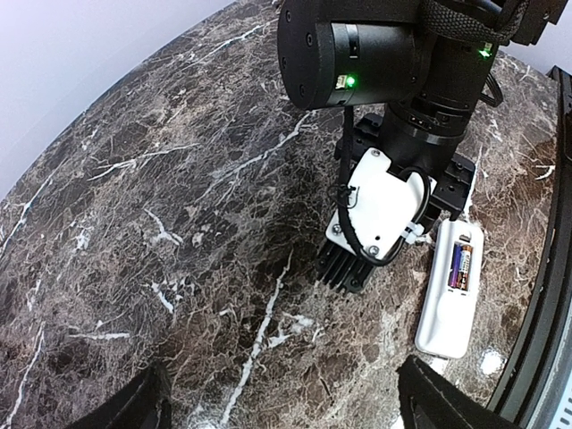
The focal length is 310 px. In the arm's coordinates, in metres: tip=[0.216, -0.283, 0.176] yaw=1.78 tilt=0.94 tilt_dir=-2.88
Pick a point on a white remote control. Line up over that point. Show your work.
White remote control: pixel (445, 325)
Spot straight below the gripper: (300, 376)
Error right in the image ≈ 0.126 m
Error up in the image ≈ 0.029 m
Image right, in the arm's axes = (cos(yaw), sin(yaw)) = (cos(1.78), sin(1.78)) = (-0.208, 0.978)
Image up, in the arm's axes = (-sin(yaw), cos(yaw)) = (-0.978, -0.208)
Move = error right × image right + error up × image up = 0.126 × (-0.208, 0.978) + 0.029 × (-0.978, -0.208) = (-0.055, 0.117) m
Goal = tip + move = (0.216, -0.283) + (-0.055, 0.117) = (0.161, -0.166) m
Distance to move = √((-0.055)² + 0.117²) = 0.129 m
Lined up to begin with (within 0.02 m)? 0.129 ≥ 0.02, so no
